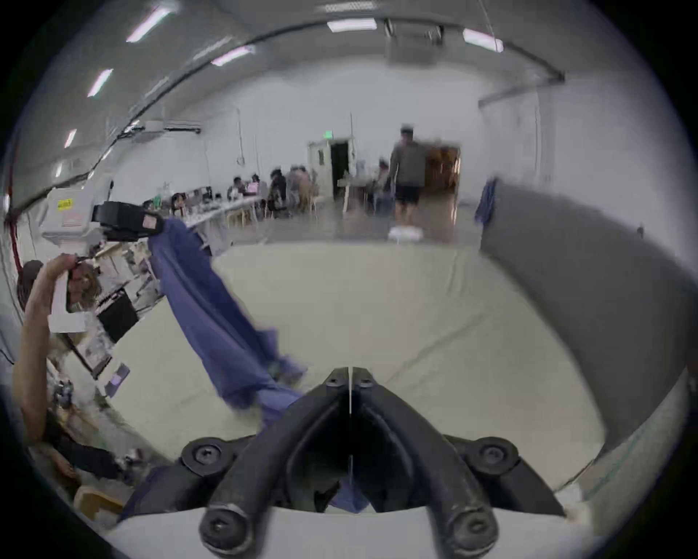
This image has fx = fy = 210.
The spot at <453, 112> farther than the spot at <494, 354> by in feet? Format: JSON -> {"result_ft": 13.8}
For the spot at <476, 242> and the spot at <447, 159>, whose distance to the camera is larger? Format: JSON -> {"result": "spot at <447, 159>"}
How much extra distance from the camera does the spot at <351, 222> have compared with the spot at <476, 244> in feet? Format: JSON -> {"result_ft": 3.6}
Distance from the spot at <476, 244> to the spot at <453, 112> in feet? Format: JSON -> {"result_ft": 17.7}
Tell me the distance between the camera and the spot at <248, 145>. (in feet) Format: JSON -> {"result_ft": 19.8}
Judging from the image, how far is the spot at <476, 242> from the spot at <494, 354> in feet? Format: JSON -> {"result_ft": 10.7}
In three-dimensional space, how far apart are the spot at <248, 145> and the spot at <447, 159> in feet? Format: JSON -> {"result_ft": 23.5}
